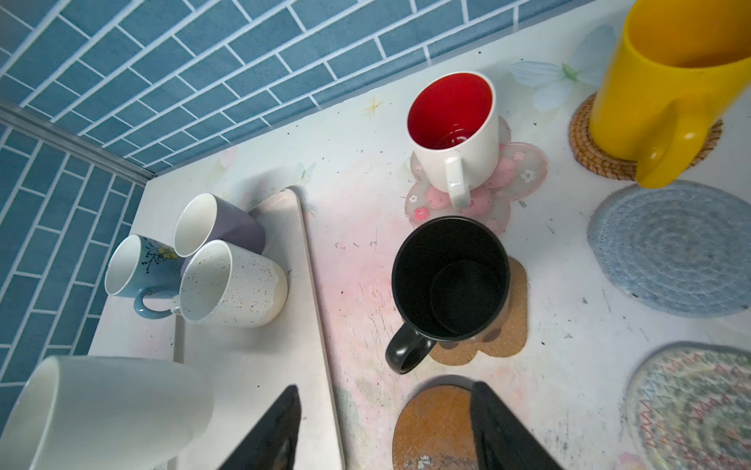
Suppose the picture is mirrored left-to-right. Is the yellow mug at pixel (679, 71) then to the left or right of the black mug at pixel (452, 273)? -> Left.
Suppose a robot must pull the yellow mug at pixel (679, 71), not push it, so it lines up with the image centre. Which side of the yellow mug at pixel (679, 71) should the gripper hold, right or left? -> Left.
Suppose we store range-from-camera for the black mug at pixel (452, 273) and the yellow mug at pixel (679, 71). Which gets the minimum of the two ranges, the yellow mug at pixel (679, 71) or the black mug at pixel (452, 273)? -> The yellow mug.
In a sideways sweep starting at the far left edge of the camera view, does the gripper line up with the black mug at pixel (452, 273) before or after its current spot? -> After.
